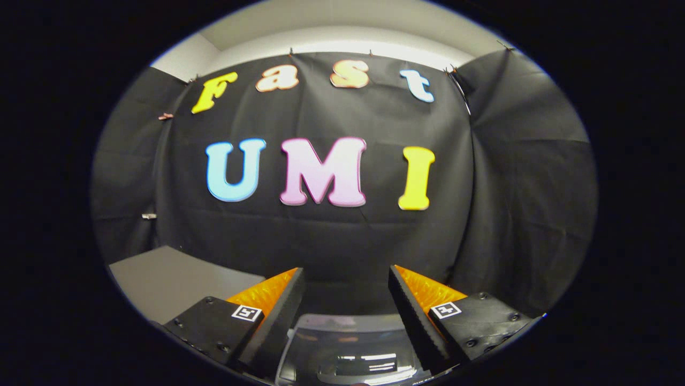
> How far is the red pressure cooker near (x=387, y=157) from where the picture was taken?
I can't find the red pressure cooker in this picture.
